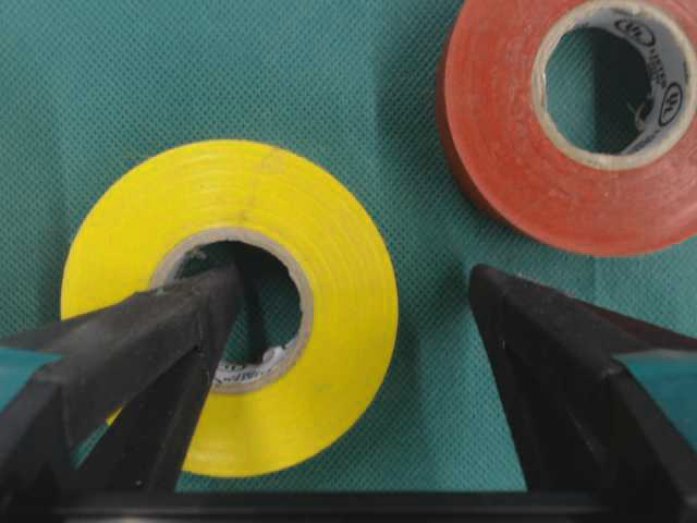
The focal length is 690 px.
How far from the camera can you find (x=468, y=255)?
0.176 meters

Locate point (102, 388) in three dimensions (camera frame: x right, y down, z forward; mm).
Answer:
(-36, 20, 105)

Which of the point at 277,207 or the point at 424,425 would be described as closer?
the point at 277,207

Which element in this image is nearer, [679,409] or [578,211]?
[679,409]

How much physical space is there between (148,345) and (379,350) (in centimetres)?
5.5

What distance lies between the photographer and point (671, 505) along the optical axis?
0.084 m

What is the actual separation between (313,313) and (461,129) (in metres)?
0.052

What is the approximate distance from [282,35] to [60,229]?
74mm

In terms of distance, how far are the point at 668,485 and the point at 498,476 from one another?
3.93 inches

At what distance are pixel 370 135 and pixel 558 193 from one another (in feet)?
0.155

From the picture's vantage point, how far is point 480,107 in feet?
0.509

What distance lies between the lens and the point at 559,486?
122 millimetres

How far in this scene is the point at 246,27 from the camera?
171 millimetres

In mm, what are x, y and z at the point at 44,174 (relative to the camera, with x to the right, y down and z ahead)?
(-74, -21, 174)

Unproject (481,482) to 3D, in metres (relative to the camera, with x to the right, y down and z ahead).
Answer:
(0.037, 0.058, 0.182)

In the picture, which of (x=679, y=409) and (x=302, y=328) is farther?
(x=302, y=328)

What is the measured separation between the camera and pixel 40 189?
0.573ft

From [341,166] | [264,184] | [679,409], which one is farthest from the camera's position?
[341,166]

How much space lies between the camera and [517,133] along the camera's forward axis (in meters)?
0.155

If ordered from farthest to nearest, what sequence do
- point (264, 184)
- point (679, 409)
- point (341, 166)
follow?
point (341, 166) → point (264, 184) → point (679, 409)

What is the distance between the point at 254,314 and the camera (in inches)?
6.89

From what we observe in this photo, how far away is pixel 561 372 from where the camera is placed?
10.9 cm

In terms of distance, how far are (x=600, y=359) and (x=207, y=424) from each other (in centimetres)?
9.2
